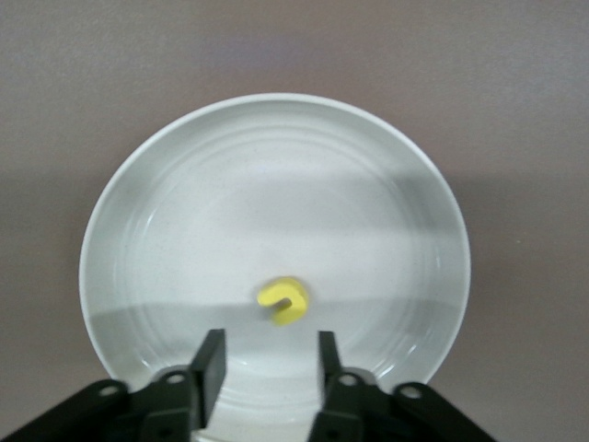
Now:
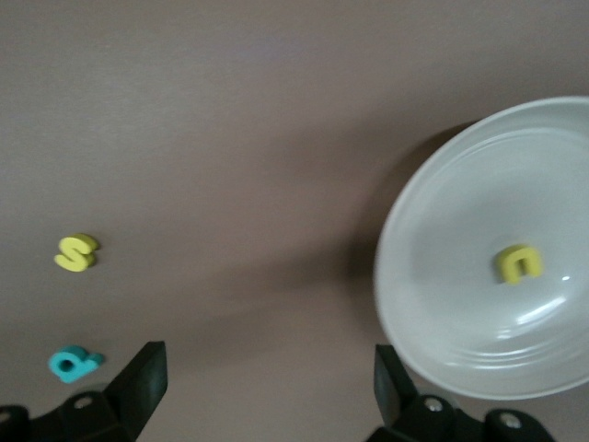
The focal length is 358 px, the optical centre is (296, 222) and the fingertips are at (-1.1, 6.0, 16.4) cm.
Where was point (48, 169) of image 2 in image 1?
out of view
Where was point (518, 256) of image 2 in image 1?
[286, 293]
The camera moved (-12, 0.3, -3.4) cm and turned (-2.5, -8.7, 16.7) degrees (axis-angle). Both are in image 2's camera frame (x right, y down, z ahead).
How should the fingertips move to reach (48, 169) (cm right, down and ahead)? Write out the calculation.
Match in image 1: out of view, so can't triangulate
Depth by eye ≈ 22.3 cm
Right of the camera ≈ -15.7 cm
Down from the camera ≈ -3.3 cm
Offset = (right, down, depth) - fingertips = (-15.7, -3.3, 22.3) - (-1.1, 6.0, 16.4) = (-14.6, -9.3, 5.9) cm
Would the fingertips close on that exact spot? no
